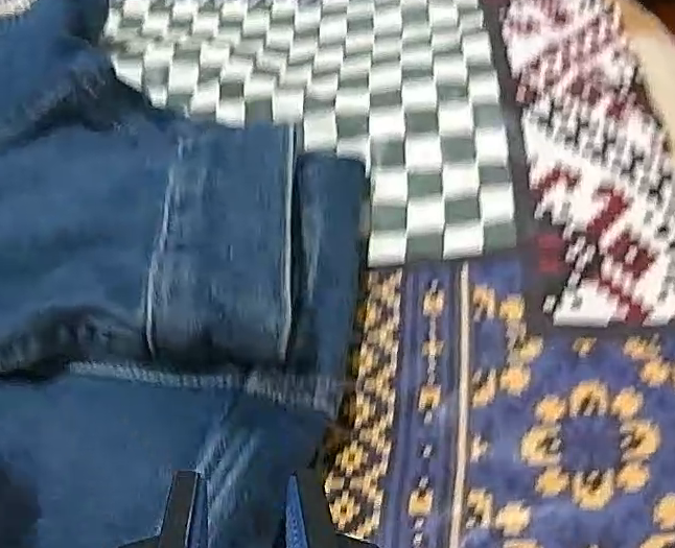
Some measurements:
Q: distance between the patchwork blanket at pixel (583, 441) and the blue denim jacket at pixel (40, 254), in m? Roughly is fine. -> 0.20 metres or so.
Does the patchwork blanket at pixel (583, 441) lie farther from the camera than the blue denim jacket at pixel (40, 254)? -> no
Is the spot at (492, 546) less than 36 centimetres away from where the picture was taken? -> yes
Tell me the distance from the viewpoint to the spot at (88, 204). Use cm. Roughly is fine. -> I'd say 24 centimetres.
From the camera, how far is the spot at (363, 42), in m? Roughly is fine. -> The camera is 0.32 metres from the spot at (363, 42).
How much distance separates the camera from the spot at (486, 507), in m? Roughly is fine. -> Roughly 0.18 metres.
